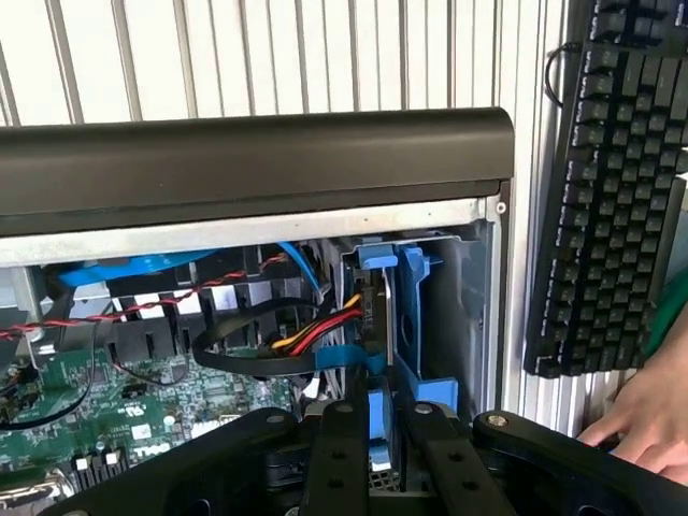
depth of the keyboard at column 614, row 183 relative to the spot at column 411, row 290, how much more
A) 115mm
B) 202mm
A)
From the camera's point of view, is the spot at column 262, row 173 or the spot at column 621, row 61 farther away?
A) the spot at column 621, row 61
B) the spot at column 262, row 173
A)
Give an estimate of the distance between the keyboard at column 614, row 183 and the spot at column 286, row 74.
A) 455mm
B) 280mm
B)
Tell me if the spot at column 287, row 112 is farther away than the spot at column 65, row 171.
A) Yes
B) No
A)
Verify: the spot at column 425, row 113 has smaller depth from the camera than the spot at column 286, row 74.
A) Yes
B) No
A)
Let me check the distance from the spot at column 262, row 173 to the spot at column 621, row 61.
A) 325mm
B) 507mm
A)
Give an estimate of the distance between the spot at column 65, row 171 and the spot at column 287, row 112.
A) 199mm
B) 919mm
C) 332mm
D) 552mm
A)
